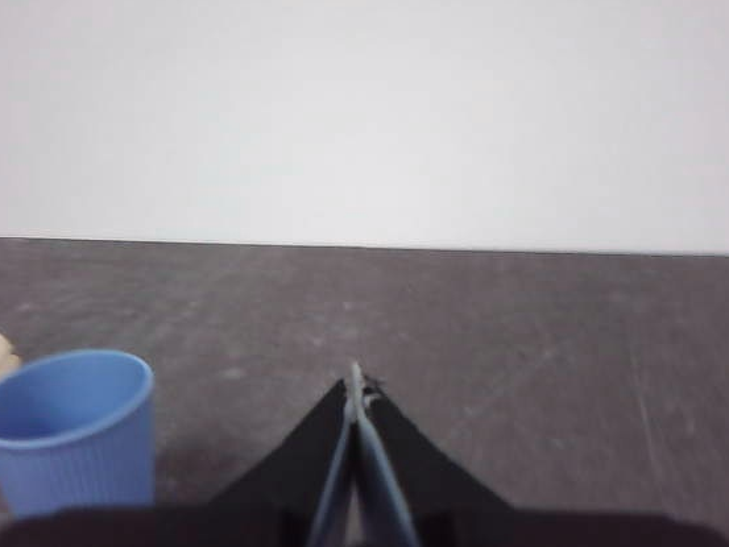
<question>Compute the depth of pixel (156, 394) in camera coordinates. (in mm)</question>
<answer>471</answer>
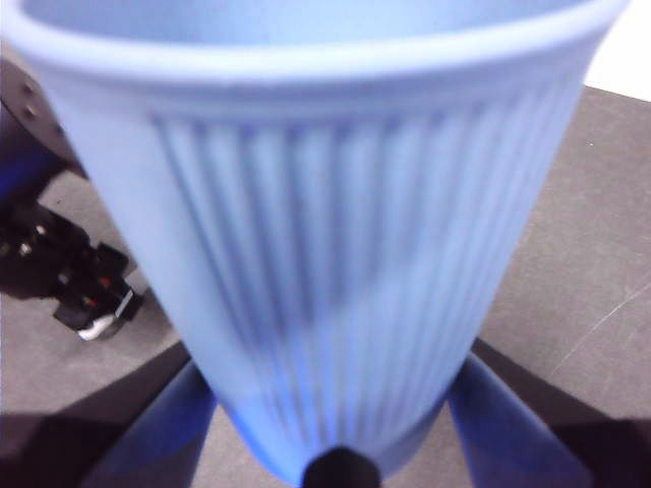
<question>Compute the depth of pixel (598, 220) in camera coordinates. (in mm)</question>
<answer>504</answer>
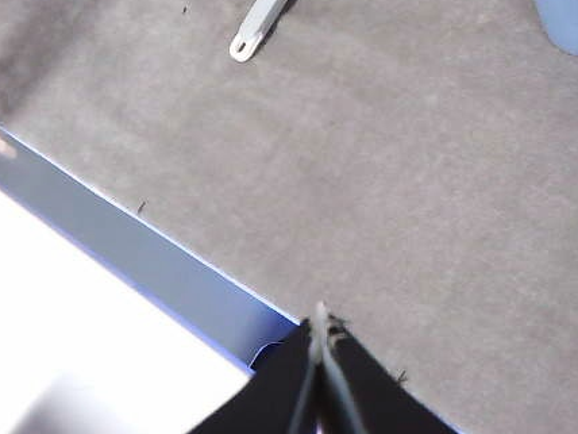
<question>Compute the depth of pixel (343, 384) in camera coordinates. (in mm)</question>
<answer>98</answer>
